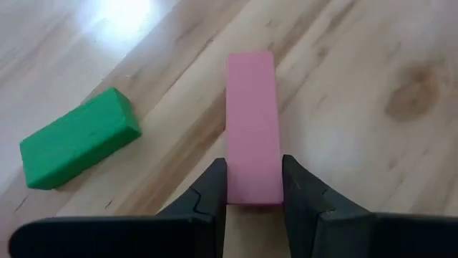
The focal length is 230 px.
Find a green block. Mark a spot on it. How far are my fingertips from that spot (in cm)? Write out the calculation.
Where the fingertips would meet: at (252, 171), depth ≈ 11.0 cm
Green block: at (77, 147), depth ≈ 11.4 cm
Forward = object depth - fingertip depth = 11.4 - 11.0 = 0.4 cm
Right of the fingertips ≈ -8.6 cm
Down from the fingertips ≈ -1.1 cm
Distance = sqrt(forward^2 + right^2 + down^2) = sqrt(0.4^2 + (-8.6)^2 + (-1.1)^2) = 8.7 cm
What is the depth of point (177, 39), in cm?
13.8
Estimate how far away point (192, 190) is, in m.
0.074
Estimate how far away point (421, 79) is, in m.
0.106
